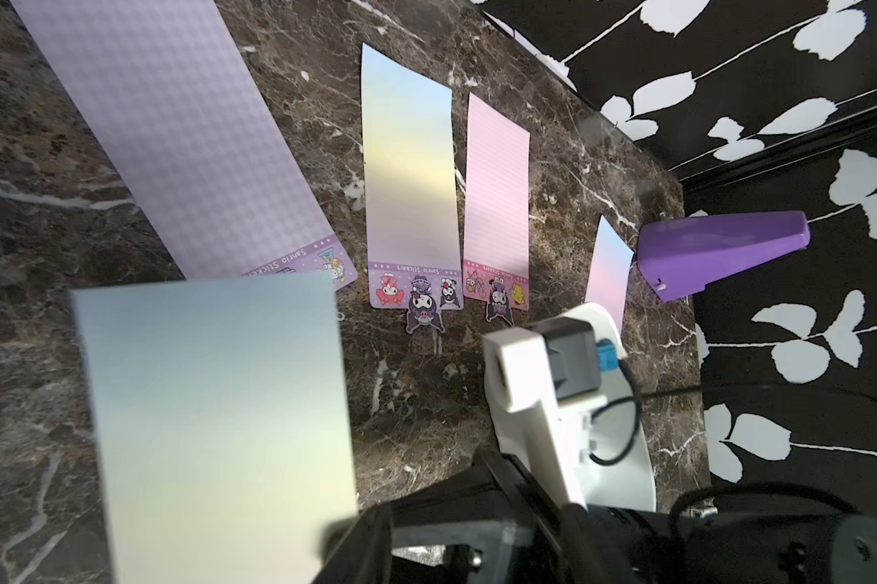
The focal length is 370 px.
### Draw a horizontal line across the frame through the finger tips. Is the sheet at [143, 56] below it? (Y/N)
N.

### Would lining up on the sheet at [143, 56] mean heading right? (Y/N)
N.

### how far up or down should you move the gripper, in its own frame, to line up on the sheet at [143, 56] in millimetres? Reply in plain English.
Seen from the wrist camera, the sheet at [143, 56] sits off the gripper axis vertically, at 116 millimetres up.

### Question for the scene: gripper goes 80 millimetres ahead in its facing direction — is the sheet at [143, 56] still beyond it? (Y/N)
Y.

